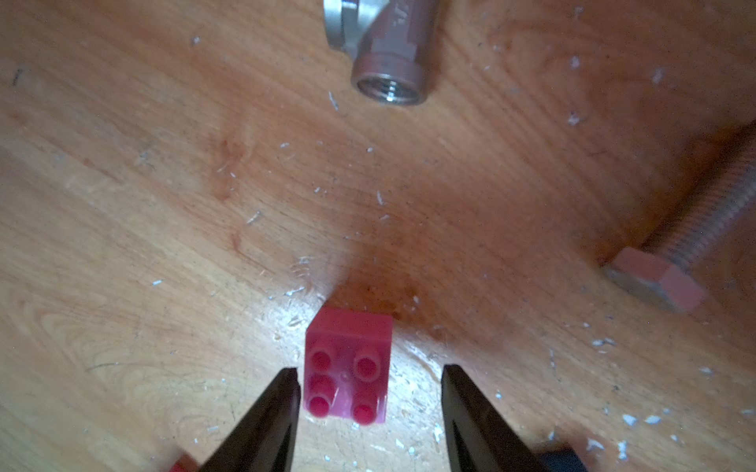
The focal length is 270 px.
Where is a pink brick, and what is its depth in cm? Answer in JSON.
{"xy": [348, 367], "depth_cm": 9.2}
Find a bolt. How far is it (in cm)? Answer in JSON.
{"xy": [654, 282], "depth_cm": 8.2}
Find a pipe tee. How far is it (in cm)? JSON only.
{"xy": [389, 52], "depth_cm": 8.0}
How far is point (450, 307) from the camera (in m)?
0.110
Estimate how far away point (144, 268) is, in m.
0.125
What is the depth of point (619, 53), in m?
0.092
